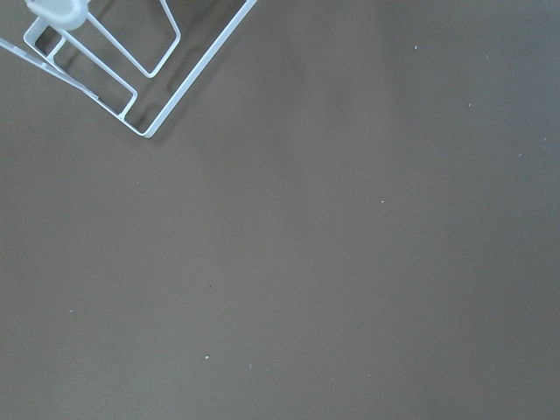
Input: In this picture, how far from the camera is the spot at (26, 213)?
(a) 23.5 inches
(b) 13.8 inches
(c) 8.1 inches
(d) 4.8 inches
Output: b
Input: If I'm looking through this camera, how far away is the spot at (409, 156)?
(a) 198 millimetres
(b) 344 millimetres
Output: b
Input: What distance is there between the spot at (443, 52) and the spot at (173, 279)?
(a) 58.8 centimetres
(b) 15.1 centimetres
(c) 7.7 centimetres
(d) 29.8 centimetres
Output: d
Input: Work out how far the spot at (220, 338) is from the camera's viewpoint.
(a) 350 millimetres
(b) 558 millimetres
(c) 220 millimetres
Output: a
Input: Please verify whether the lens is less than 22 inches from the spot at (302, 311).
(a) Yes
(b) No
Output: a
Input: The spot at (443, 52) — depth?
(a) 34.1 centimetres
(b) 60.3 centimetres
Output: a
